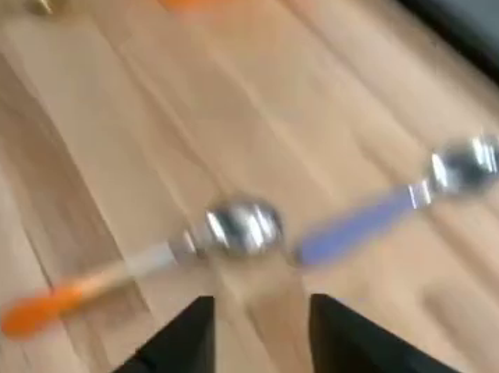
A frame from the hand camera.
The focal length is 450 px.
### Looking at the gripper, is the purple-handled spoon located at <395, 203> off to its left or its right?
right

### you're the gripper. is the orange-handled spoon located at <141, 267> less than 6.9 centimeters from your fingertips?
No.

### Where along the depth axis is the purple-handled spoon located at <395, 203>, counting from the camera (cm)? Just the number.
29.1

